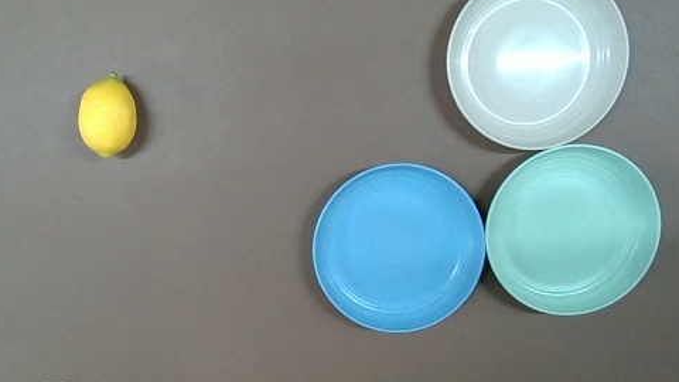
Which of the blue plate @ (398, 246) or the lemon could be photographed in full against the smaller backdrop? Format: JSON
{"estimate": "the lemon"}
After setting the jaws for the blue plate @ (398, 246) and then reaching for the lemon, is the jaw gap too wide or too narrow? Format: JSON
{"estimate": "too wide"}
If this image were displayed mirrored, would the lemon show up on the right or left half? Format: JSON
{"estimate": "right"}
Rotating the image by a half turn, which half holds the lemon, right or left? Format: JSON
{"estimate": "right"}
